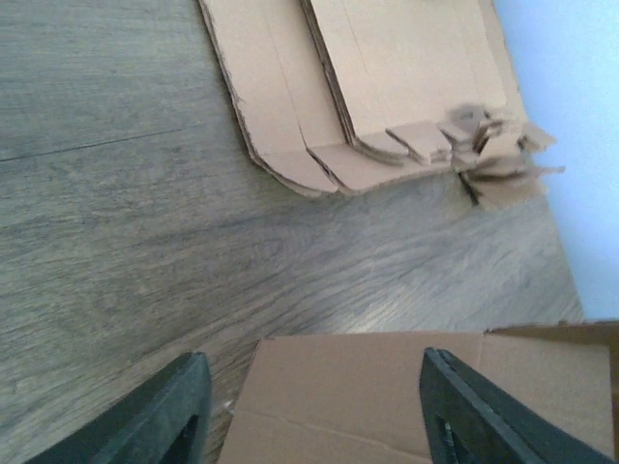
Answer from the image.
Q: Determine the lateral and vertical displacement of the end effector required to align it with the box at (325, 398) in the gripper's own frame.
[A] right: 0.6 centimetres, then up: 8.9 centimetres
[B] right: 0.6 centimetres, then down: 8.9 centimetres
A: B
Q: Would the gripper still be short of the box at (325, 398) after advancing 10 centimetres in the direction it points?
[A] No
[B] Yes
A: A
